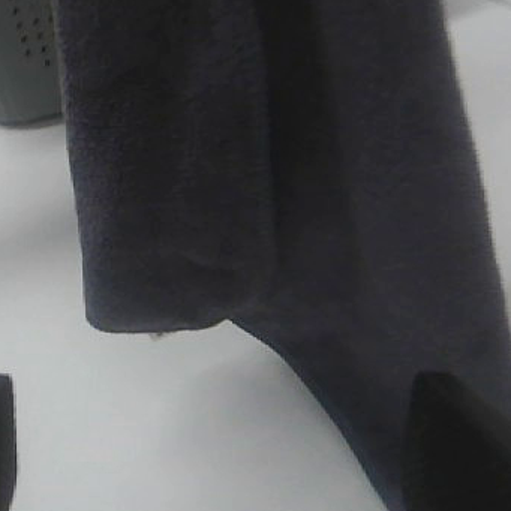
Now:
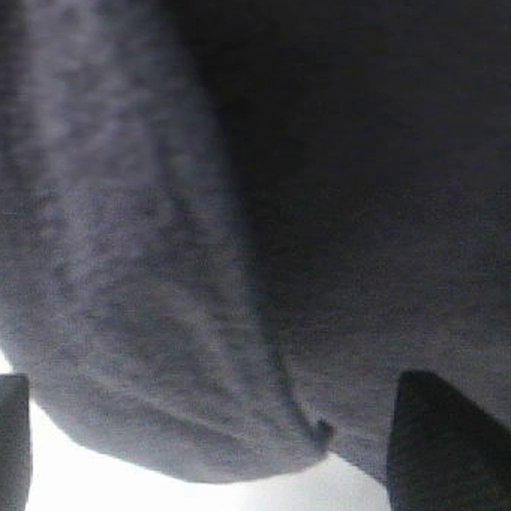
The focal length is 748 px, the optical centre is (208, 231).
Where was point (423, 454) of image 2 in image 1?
on the gripper
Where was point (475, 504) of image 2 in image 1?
on the gripper
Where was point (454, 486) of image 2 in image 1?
on the gripper
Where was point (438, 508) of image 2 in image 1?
on the gripper
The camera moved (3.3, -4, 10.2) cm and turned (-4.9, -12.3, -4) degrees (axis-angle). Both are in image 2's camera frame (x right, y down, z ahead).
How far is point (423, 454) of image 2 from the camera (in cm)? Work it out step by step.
Match in image 1: it moves with the camera, so can't triangulate
Depth ≈ 10.6 cm
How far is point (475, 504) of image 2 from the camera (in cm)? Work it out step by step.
Match in image 1: it moves with the camera, so can't triangulate
Depth ≈ 9.0 cm
